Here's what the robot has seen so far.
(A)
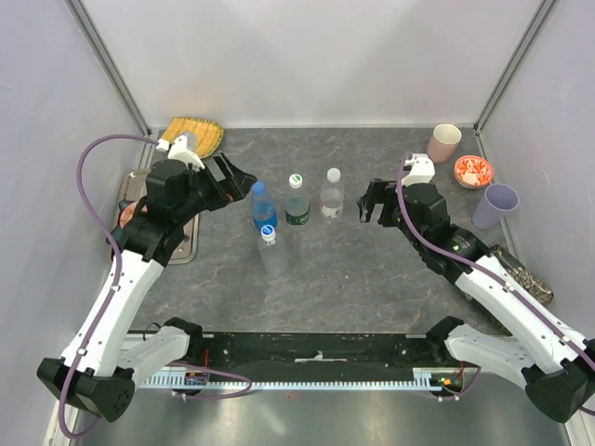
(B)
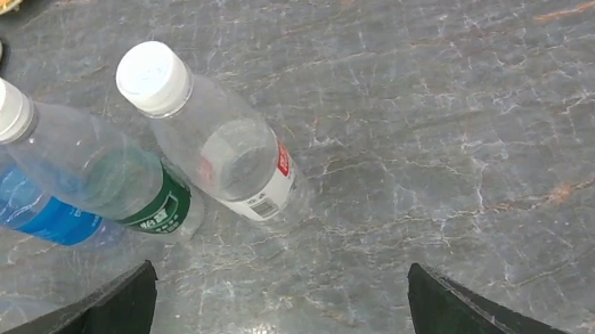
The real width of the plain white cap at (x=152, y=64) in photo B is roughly 36 mm.
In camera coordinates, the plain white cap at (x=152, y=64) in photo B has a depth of 213 mm.
